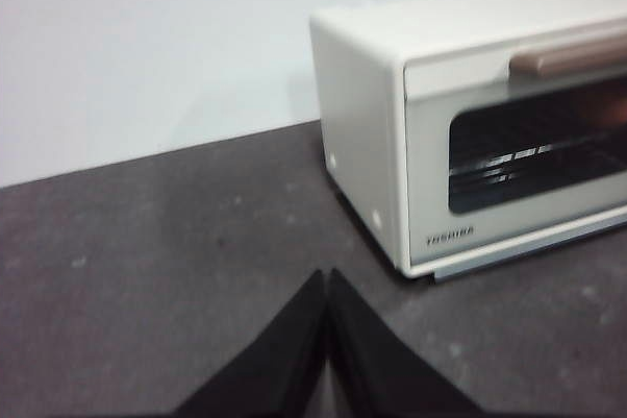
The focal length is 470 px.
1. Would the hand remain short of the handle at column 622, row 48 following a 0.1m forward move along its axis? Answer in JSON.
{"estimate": true}
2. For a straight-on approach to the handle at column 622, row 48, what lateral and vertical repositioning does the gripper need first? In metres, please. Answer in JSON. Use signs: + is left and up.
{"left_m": -0.185, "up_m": 0.037}
